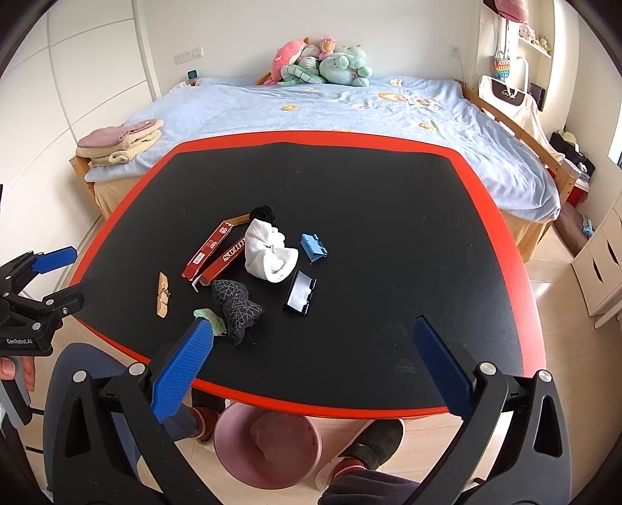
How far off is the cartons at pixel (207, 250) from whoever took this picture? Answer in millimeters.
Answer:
268 mm
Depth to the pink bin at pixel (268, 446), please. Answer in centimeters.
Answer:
45.1 cm
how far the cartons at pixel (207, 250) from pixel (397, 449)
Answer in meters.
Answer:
0.615 m
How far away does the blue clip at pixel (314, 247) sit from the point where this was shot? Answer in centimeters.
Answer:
26.7 cm
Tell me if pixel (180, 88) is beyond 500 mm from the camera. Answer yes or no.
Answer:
yes
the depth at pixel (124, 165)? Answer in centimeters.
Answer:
62.8 cm
